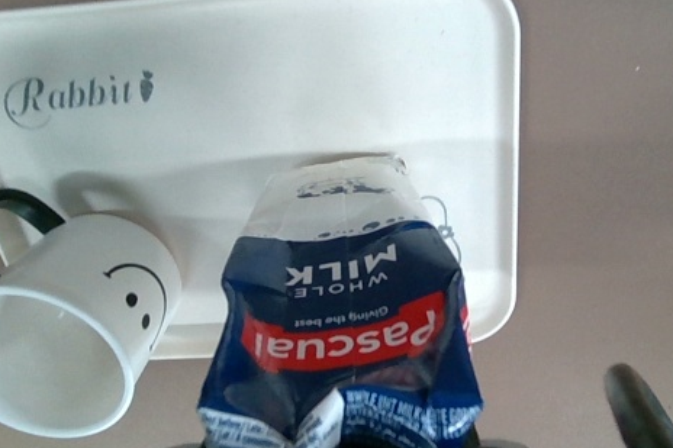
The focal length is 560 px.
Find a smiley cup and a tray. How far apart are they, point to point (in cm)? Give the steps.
Smiley cup: at (54, 321), depth: about 31.9 cm
Tray: at (280, 73), depth: about 29.1 cm
Offset in the image plane: about 19.1 cm
Depth offset = 31.9 - 29.1 = 2.8 cm
Straight-line distance = sqrt(offset in the image plane^2 + depth offset^2) = sqrt(19.1^2 + 2.8^2) = 19.3 cm
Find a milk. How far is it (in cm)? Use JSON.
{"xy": [340, 341], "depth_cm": 11.8}
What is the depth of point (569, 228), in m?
0.33
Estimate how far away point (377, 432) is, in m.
0.11
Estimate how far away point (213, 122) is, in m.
0.30
